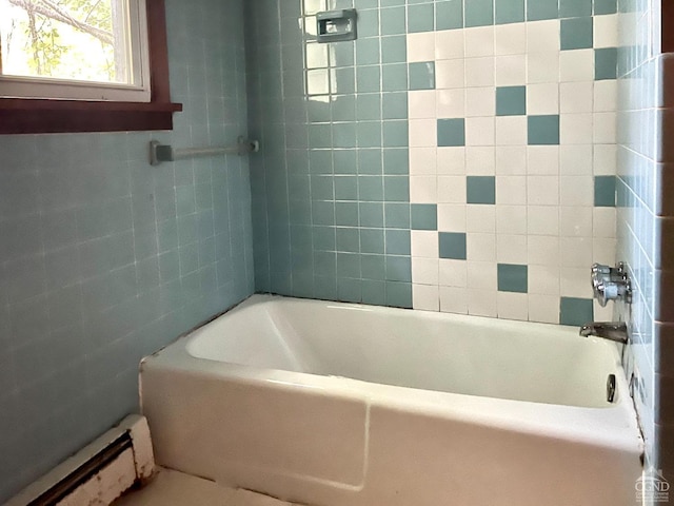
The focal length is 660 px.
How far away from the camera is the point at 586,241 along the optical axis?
2.13 meters

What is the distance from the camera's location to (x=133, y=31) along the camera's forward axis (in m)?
2.01

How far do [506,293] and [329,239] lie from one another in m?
0.69

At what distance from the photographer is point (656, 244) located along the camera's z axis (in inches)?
47.6

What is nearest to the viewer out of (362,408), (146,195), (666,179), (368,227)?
(666,179)

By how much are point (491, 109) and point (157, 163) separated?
110cm

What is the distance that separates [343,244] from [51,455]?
4.04ft

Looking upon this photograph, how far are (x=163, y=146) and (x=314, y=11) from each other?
2.54ft

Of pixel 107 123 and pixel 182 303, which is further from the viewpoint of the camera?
pixel 182 303

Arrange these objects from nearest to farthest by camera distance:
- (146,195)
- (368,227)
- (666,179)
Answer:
(666,179), (146,195), (368,227)

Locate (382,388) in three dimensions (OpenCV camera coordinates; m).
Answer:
(0.12, 0.36, 1.74)

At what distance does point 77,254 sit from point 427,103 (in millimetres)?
1238

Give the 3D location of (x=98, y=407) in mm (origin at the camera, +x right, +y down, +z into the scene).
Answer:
(-682, 441, 1877)

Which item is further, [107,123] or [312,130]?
[312,130]

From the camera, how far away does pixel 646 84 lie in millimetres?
1321

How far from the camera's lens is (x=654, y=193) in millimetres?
1214

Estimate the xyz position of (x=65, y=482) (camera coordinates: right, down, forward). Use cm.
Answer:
(-70, 59, 170)

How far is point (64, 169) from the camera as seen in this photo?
1721 mm

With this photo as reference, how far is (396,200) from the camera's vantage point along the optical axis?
237cm

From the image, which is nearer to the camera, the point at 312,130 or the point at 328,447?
the point at 328,447

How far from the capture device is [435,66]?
7.33ft

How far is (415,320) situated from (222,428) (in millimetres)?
799

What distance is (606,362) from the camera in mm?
1978
